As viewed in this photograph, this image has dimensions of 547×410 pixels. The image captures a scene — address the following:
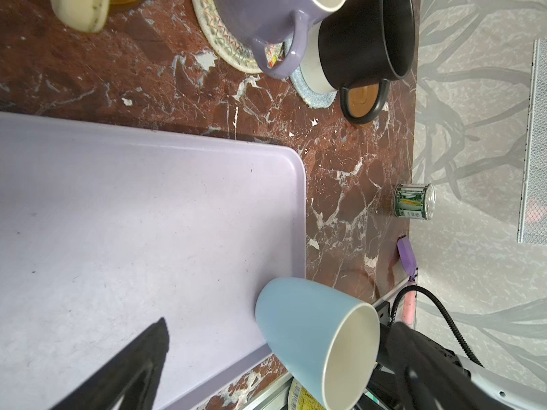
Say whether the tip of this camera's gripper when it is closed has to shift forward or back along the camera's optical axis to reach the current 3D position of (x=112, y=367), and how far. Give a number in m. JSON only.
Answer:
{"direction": "back", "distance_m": 0.026}

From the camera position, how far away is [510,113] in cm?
50.4

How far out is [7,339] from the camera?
0.442 ft

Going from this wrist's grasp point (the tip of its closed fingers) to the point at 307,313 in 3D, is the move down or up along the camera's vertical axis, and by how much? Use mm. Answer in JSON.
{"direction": "down", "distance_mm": 38}

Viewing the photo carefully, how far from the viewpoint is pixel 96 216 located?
15.8 centimetres

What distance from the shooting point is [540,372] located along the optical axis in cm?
49.3

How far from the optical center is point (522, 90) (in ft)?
1.60

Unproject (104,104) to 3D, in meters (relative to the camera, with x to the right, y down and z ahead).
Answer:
(-0.116, -0.065, 0.160)

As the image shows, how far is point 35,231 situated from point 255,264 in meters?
0.17

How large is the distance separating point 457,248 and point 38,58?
78.8 centimetres

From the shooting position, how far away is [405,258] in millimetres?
546

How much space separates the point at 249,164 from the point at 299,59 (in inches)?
3.98

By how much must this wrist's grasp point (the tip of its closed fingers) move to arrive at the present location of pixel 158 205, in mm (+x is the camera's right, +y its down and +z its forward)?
(-93, -50, 89)

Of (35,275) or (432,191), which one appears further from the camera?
(432,191)

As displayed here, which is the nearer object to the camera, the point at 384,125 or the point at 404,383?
the point at 404,383

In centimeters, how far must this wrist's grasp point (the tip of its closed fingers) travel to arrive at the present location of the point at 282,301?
14.0

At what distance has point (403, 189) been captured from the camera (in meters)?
0.51

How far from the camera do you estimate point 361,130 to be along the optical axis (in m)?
0.40

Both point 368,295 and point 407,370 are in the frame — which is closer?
point 407,370

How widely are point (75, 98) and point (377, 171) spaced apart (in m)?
0.45

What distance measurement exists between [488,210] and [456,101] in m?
0.26

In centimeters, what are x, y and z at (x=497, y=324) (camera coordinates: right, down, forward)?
(53.7, 26.8, 54.1)

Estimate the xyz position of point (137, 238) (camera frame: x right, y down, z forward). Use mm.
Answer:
(-103, 24, 176)

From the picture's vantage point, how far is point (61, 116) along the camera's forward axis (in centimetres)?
14.6

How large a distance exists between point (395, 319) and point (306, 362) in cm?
48.1

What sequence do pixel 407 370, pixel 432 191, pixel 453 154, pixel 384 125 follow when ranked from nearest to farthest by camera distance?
pixel 407 370 → pixel 384 125 → pixel 432 191 → pixel 453 154

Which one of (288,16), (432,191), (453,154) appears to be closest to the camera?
(288,16)
